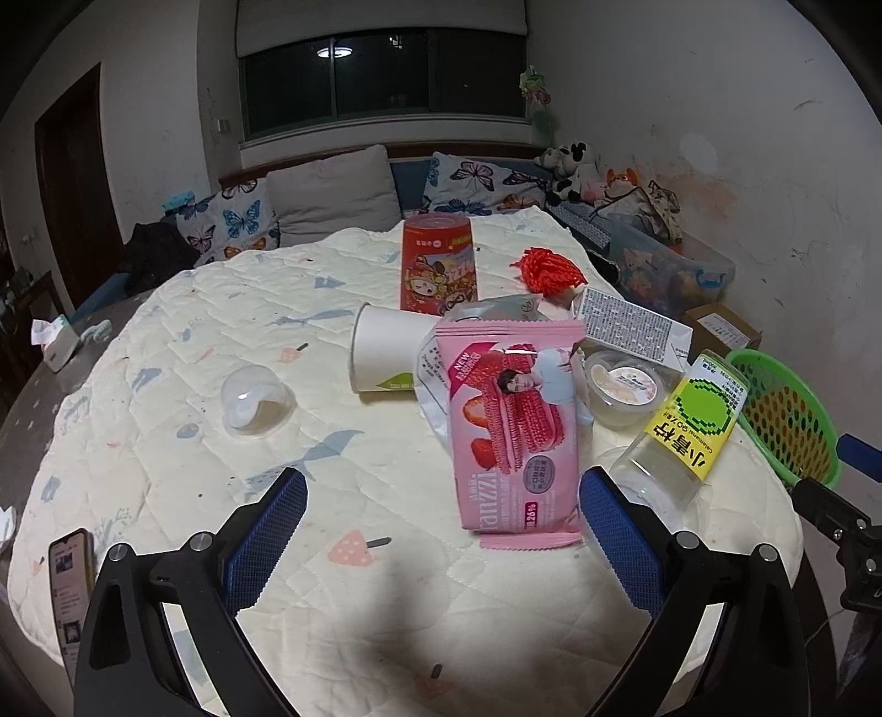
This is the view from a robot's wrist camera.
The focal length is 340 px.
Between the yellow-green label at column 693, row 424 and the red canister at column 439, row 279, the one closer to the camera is the yellow-green label.
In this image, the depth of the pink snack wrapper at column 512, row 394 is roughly 163 millimeters.
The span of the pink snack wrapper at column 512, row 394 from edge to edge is 64 millimeters.
